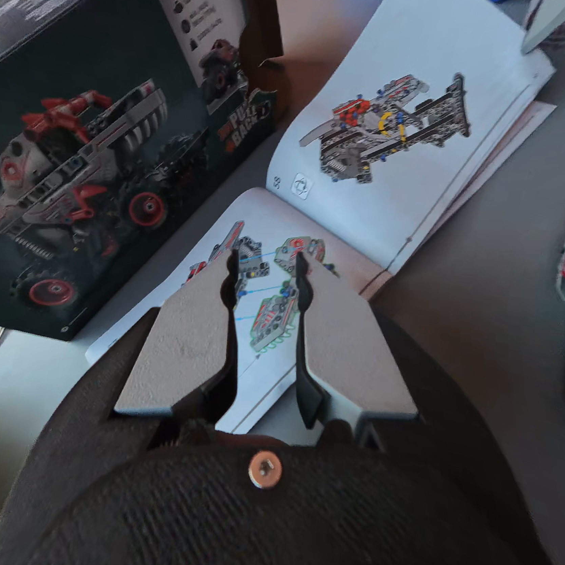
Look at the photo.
the spot at pixel (133, 400) vs the spot at pixel (200, 137) nearer: spot at pixel (133, 400)
the spot at pixel (395, 30) z distance from camera (cm): 21.2
Euclidean the spot at pixel (226, 150)–the spot at pixel (557, 57) (cm): 28.9
